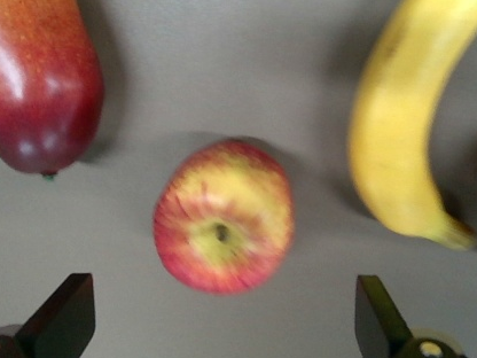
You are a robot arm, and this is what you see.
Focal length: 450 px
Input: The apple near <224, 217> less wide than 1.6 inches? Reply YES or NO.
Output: NO
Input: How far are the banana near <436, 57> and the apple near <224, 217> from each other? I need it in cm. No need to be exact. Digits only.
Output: 12
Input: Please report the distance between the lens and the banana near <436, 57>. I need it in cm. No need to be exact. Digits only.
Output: 20
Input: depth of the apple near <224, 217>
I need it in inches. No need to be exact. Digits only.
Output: 8
